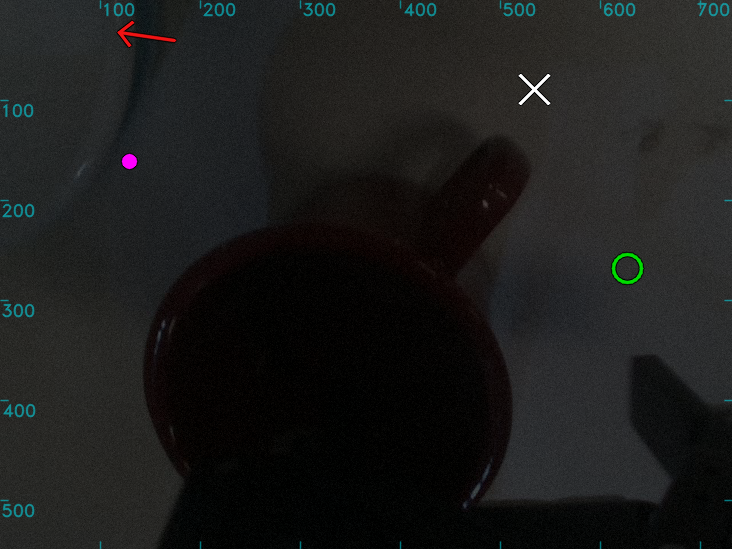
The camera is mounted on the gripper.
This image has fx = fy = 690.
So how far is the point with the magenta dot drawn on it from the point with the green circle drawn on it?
187 millimetres
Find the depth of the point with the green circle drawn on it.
248 millimetres
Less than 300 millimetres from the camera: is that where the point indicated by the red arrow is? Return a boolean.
true
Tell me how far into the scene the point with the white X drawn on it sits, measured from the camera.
232 millimetres
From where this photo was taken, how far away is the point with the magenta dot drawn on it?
263 millimetres
